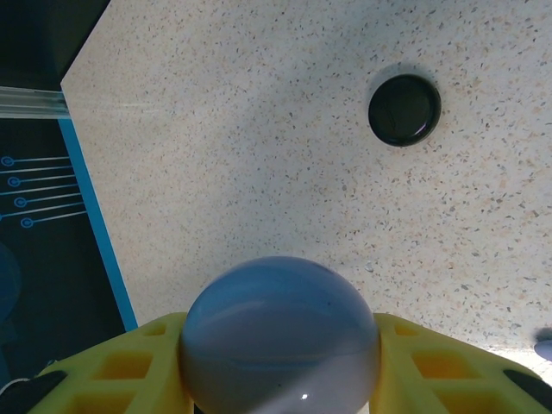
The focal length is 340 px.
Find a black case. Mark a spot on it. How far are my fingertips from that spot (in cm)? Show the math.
Where the fingertips would meet: at (282, 335), depth ≈ 9.3 cm
Black case: at (404, 109), depth ≈ 23.1 cm
Forward = object depth - fingertip depth = 23.1 - 9.3 = 13.8 cm
Right of the fingertips ≈ 8.6 cm
Down from the fingertips ≈ -10.4 cm
Total distance = sqrt(forward^2 + right^2 + down^2) = sqrt(13.8^2 + 8.6^2 + (-10.4)^2) = 19.3 cm
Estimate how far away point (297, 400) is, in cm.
7.8
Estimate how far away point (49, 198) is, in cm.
60.3
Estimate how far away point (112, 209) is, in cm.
55.5
